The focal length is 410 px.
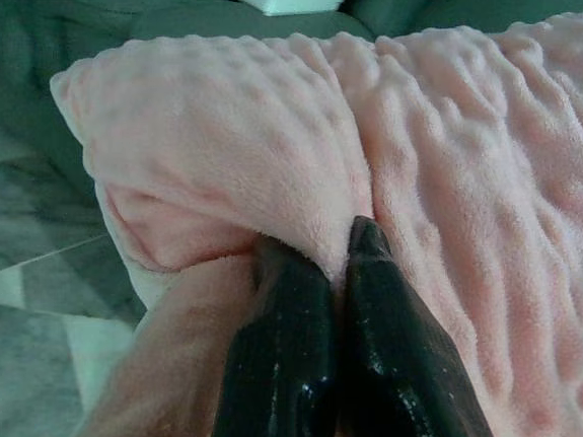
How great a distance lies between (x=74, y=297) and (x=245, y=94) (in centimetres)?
93.3

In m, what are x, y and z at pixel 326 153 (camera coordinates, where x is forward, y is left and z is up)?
(0.096, -0.008, 0.015)

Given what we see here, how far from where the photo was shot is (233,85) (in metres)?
0.105

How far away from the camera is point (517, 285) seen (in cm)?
9.9

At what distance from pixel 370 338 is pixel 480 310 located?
0.049 m

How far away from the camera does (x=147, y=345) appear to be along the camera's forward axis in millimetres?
86

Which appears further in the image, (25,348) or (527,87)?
(25,348)

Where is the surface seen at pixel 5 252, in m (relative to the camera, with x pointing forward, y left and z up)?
(0.895, 0.615, -0.074)

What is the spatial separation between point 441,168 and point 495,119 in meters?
0.029

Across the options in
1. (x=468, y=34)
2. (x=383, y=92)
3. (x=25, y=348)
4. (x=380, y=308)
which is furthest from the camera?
(x=25, y=348)

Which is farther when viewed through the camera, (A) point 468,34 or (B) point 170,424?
(A) point 468,34

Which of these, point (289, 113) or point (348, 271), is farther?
point (289, 113)

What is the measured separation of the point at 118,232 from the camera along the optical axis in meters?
0.115

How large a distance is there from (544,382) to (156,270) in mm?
100

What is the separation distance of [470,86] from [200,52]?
8.6 centimetres

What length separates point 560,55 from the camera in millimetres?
146

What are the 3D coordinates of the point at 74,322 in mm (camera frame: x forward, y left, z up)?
(863, 449, -216)

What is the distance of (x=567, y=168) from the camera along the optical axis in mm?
120

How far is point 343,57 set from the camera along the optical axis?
14.6 cm

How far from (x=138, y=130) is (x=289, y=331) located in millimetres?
69

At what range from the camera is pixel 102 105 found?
0.116 metres

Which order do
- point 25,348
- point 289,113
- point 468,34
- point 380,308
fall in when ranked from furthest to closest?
point 25,348, point 468,34, point 289,113, point 380,308

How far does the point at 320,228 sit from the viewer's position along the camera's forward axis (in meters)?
0.077
